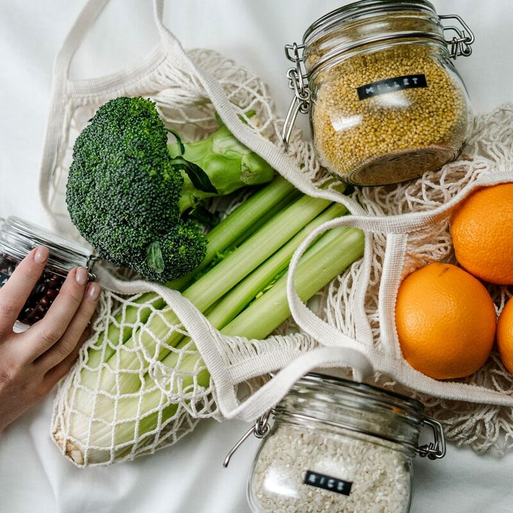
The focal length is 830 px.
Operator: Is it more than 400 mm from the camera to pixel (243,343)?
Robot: Yes.
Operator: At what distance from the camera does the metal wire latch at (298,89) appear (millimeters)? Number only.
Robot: 586
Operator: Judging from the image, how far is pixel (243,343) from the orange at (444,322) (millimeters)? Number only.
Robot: 141
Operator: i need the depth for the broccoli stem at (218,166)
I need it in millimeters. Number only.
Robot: 596
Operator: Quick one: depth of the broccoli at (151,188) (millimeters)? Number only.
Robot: 560
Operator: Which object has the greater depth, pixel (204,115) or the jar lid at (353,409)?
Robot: pixel (204,115)
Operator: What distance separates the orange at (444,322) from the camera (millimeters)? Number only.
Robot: 542
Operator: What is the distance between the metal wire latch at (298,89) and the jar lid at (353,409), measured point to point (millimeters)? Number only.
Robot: 225
